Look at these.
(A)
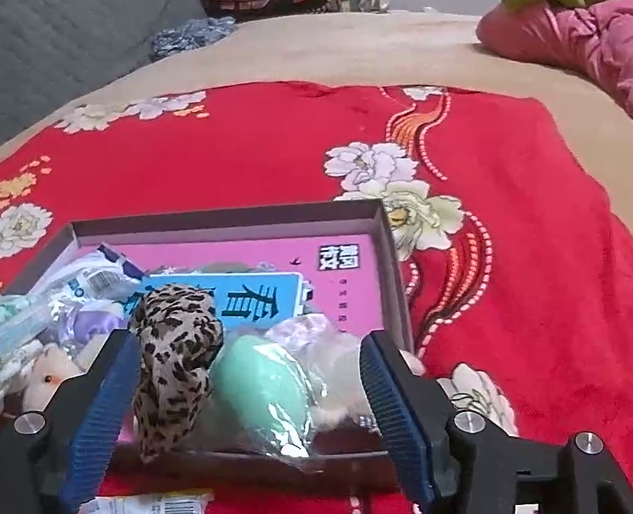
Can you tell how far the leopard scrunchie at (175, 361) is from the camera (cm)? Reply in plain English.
Estimated at 14.3 cm.
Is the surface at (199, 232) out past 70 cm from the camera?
No
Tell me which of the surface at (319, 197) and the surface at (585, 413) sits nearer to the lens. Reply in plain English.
The closer one is the surface at (585, 413).
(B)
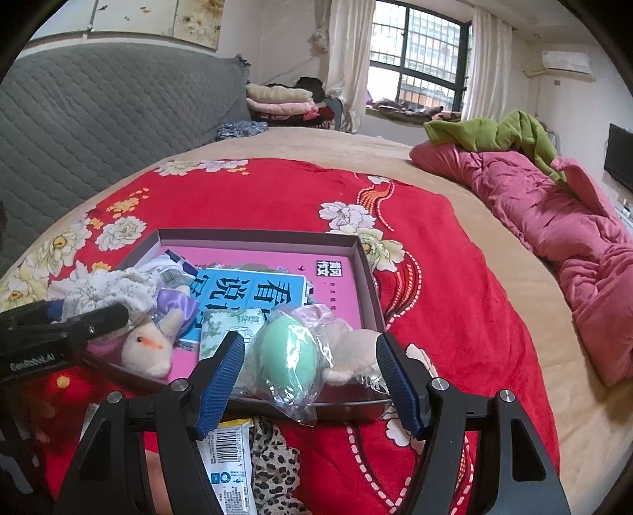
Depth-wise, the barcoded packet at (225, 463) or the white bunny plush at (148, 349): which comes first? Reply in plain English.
The barcoded packet is closer to the camera.
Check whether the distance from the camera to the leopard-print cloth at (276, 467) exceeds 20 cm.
No
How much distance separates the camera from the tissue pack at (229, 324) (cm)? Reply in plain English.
18.6 cm or so.
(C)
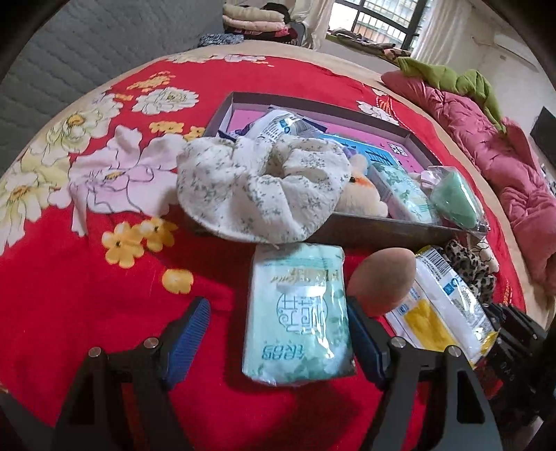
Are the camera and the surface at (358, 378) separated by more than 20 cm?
No
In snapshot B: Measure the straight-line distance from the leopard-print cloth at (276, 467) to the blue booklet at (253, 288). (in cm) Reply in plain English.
Somewhere around 18.8 cm.
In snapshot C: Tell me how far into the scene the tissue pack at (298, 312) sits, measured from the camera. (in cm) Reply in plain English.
Looks like 9.2 cm.
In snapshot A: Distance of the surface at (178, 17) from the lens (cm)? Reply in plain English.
About 141.4 cm.
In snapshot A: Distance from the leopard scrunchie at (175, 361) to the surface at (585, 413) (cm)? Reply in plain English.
I get 22.5 cm.
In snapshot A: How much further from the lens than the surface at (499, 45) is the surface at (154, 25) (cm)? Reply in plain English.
The surface at (154, 25) is 36.7 cm farther back.
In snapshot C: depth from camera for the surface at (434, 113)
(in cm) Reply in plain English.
That's 63.3 cm.
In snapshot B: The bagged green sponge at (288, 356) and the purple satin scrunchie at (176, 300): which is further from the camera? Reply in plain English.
The more distant is the purple satin scrunchie.
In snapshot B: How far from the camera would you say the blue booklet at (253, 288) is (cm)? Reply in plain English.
26.6 cm from the camera.
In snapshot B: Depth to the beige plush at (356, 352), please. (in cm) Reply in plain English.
About 15.4 cm from the camera.
